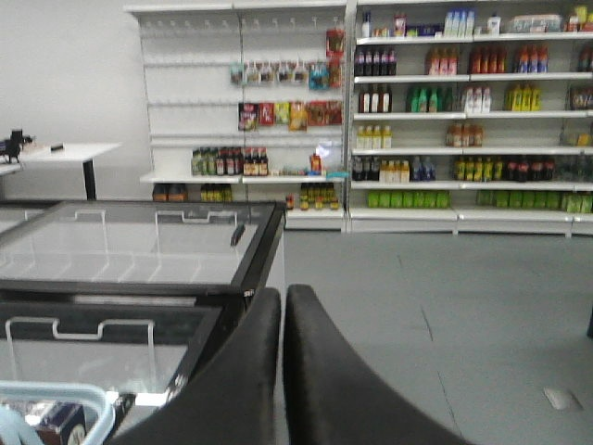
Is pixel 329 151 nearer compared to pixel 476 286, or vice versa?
pixel 476 286

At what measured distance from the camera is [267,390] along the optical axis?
0.237ft

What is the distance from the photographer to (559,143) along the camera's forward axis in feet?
13.15

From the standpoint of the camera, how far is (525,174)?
3858mm

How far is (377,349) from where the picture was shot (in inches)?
90.13

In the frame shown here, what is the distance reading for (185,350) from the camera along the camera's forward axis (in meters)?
0.85

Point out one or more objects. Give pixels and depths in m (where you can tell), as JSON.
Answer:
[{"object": "basket", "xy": [55, 391], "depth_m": 0.489}, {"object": "glass-topped freezer", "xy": [139, 241]}]

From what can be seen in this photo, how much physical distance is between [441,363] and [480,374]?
16.9 cm

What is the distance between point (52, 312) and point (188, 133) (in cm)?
344.5

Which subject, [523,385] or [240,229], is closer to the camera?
[240,229]

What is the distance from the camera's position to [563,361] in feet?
7.13

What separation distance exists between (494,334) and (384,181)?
1.81 m

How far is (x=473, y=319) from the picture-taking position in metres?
2.56

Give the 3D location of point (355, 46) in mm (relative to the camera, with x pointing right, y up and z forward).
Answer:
(567, 1260, 3721)

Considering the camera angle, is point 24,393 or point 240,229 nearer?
point 24,393

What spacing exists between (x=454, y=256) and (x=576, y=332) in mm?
1105

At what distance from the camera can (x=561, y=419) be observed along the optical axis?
5.914ft

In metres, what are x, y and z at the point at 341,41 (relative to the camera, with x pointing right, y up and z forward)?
(0.475, 1.365, 3.893)
